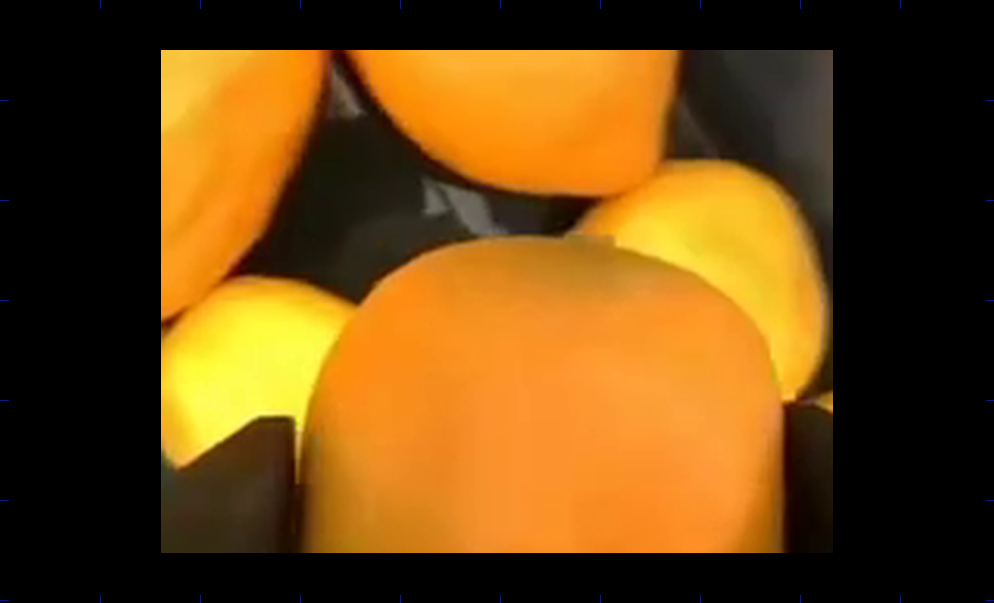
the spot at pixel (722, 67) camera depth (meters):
0.203
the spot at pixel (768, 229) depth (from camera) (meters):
0.186
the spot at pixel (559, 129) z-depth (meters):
0.173
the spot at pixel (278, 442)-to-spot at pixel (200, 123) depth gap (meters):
0.060
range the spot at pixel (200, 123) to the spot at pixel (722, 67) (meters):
0.103
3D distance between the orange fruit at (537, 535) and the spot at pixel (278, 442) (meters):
0.029
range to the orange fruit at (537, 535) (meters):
0.083
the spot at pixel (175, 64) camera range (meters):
0.151
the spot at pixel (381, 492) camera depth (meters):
0.087
